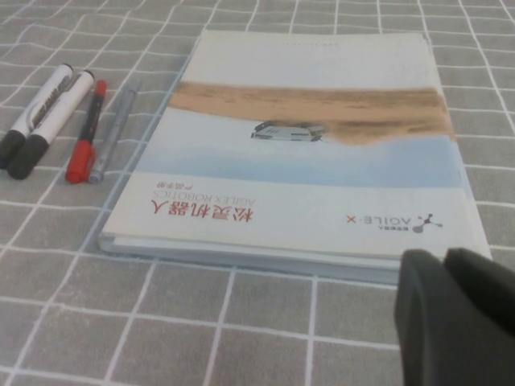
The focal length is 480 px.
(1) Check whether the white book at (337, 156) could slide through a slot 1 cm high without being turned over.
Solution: No.
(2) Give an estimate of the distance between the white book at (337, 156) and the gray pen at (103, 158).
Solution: 17.1 cm.
